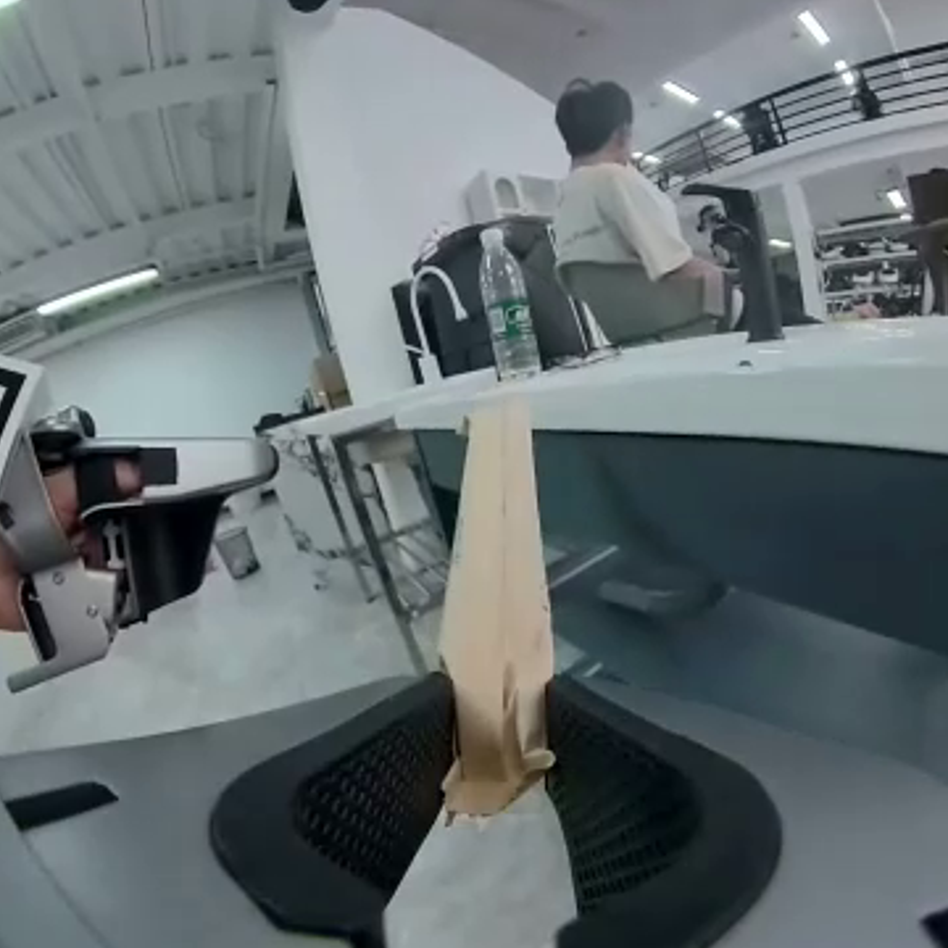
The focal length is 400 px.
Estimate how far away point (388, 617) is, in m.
1.475
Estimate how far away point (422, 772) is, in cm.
8.7
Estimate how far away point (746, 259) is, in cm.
37.3
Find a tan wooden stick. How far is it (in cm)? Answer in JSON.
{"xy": [493, 638], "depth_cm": 10.8}
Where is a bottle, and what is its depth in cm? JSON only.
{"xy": [501, 272], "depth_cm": 52.6}
